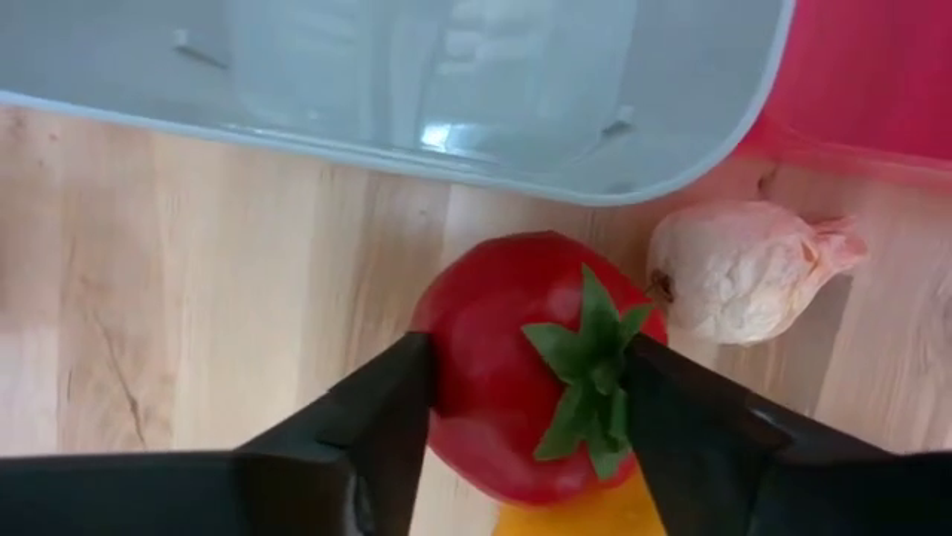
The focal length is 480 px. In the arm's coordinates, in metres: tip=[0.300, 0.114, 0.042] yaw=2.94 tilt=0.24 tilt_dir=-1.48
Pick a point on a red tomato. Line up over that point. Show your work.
Red tomato: at (510, 288)
Spot straight below the gripper: (525, 357)
Offset right in the picture ≈ -0.003 m
Offset up in the picture ≈ 0.017 m
Picture right, in the arm's axes = (cos(yaw), sin(yaw)) = (cos(2.94), sin(2.94)) = (-0.980, 0.200)
Picture up, in the arm's axes = (-sin(yaw), cos(yaw)) = (-0.200, -0.980)
Move = offset right × picture right + offset up × picture up = -0.003 × (-0.980, 0.200) + 0.017 × (-0.200, -0.980) = (0.000, -0.017) m
Goal = tip + move = (0.300, 0.114) + (0.000, -0.017) = (0.300, 0.097) m
Distance to move = √(0.000² + (-0.017)²) = 0.017 m
Lined up before moving (within 0.02 m)? 0.017 < 0.02, so yes
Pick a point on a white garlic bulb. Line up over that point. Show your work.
White garlic bulb: at (741, 261)
Spot straight below the gripper: (525, 357)
Offset right in the picture ≈ 0.052 m
Offset up in the picture ≈ 0.021 m
Picture right, in the arm's axes = (cos(yaw), sin(yaw)) = (cos(2.94), sin(2.94)) = (-0.980, 0.200)
Picture up, in the arm's axes = (-sin(yaw), cos(yaw)) = (-0.200, -0.980)
Move = offset right × picture right + offset up × picture up = 0.052 × (-0.980, 0.200) + 0.021 × (-0.200, -0.980) = (-0.055, -0.010) m
Goal = tip + move = (0.300, 0.114) + (-0.055, -0.010) = (0.245, 0.104) m
Distance to move = √((-0.055)² + (-0.010)²) = 0.056 m
Lined up before moving (within 0.02 m)? 0.056 ≥ 0.02, so no
